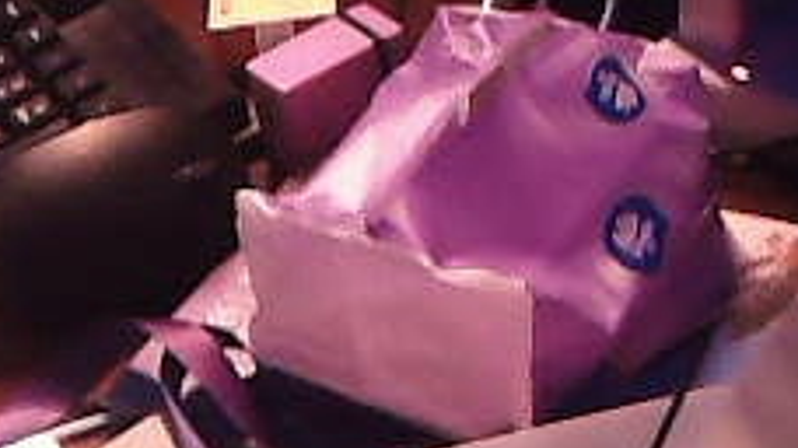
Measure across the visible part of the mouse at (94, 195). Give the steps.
Physical size ≈ 6.3 cm
Edge pixels: (89, 121), (103, 313)
Apparent size = √((103 - 89)² + (313 - 121)²) = 193 px
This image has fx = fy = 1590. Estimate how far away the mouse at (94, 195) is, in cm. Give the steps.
Distance = focal length · physical size / apparent size = 1590 · 6.3 / 193 = 51.9 cm
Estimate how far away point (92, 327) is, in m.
0.53
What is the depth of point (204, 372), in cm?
48.9
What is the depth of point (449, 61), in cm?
48.7
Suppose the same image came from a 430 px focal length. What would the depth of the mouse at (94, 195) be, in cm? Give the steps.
Distance = focal length · physical size / apparent size = 430 · 6.3 / 193 = 14.0 cm
